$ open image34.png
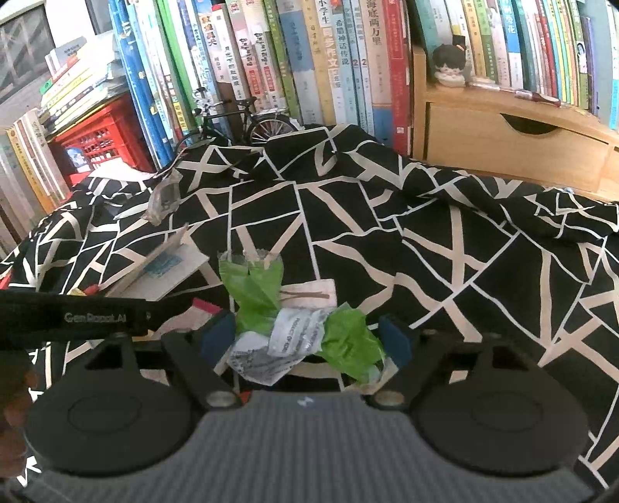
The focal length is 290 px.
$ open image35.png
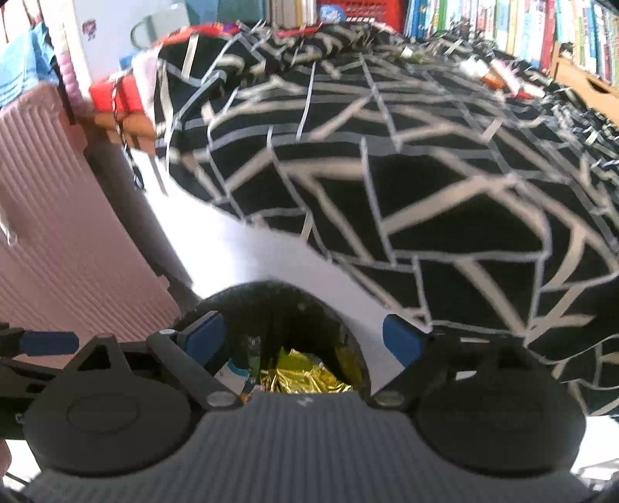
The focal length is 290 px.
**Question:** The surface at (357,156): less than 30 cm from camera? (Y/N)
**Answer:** Y

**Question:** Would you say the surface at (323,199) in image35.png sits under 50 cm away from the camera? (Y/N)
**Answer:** Y

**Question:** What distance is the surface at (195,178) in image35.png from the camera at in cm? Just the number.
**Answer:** 26.2

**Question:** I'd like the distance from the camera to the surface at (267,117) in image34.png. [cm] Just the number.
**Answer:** 31.0

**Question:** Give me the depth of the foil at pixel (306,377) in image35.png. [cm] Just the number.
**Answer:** 44.9

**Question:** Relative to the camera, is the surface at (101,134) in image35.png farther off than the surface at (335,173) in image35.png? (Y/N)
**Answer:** Y

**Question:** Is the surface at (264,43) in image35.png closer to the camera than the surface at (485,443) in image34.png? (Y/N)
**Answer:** N

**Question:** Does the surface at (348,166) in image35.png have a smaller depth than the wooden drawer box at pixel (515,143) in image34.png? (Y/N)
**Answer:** Y

